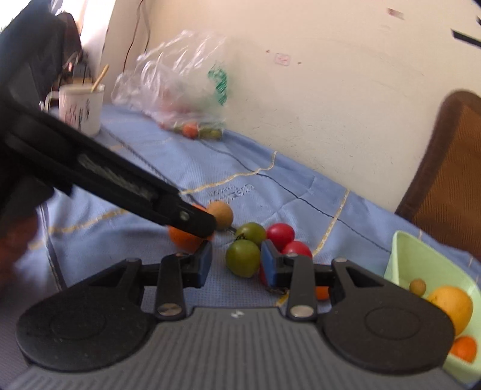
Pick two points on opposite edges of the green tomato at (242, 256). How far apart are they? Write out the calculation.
True size ≈ 2.9 cm
Edges: (238, 276), (247, 240)
Size in the image = √((247 - 238)² + (276 - 240)²) = 37 px
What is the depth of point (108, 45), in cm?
54.5
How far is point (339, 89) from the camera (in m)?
0.344
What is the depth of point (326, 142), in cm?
39.0
